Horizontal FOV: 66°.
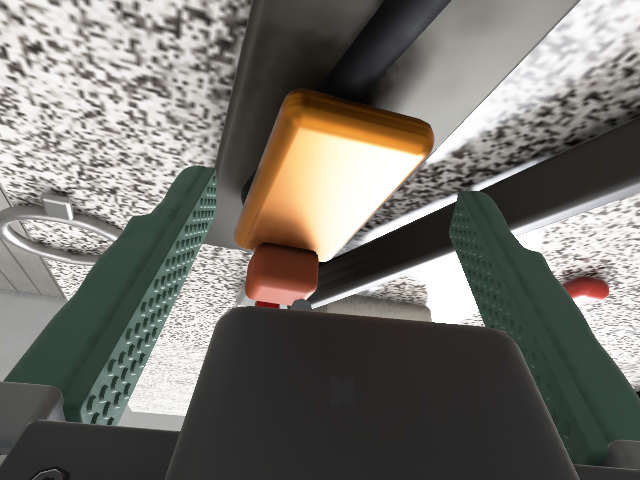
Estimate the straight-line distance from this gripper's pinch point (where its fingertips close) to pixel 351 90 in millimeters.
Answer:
37

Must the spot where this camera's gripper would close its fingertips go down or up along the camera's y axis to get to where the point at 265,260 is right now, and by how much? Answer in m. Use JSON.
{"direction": "down", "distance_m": 0.022}

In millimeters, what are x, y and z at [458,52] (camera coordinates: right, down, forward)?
(40, -54, 143)

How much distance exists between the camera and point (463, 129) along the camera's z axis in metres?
0.183

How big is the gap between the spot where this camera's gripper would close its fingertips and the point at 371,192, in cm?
1.6

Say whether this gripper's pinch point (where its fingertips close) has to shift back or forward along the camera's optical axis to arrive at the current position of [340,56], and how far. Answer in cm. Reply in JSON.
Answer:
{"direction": "back", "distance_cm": 2.1}

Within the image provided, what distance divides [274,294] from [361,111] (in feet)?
0.346

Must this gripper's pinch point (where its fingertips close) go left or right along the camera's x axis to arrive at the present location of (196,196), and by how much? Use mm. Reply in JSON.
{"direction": "left", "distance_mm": 41}

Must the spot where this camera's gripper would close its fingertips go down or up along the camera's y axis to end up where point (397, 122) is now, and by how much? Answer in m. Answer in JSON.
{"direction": "up", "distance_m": 0.023}

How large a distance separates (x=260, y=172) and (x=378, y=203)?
0.045m

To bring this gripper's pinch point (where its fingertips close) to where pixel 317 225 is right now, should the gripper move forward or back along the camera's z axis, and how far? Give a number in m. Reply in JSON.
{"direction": "forward", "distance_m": 0.036}

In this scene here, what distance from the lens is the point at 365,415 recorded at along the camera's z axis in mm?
40

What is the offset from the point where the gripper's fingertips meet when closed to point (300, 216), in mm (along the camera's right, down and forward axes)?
(-13, 4, 29)

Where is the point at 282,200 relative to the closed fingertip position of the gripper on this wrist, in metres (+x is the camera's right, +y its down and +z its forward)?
(-0.019, -0.002, 0.018)

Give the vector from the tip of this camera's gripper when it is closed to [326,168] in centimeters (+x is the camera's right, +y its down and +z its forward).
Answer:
(-0.3, -1.0, -0.5)

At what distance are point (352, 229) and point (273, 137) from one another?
0.209ft

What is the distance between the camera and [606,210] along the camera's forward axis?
23.2 cm

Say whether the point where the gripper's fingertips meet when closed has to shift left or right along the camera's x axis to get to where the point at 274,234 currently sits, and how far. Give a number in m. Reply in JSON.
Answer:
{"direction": "left", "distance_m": 0.025}

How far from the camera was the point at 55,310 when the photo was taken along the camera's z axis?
10.670 feet

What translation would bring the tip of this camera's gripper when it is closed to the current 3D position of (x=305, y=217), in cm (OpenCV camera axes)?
(-1.1, 0.4, 3.0)
